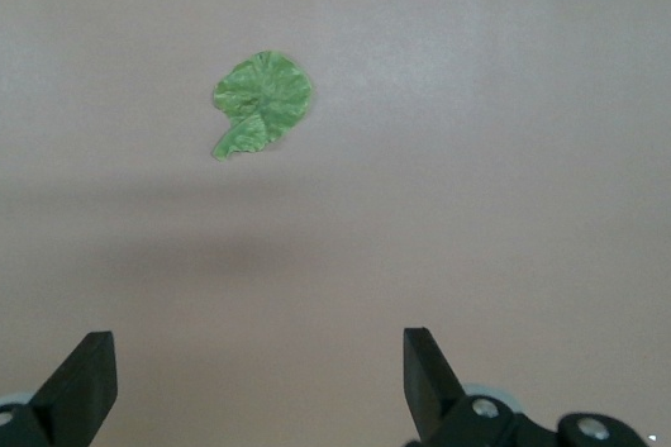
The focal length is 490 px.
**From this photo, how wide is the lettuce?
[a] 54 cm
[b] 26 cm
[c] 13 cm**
c

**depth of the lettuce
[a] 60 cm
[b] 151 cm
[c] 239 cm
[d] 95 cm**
a

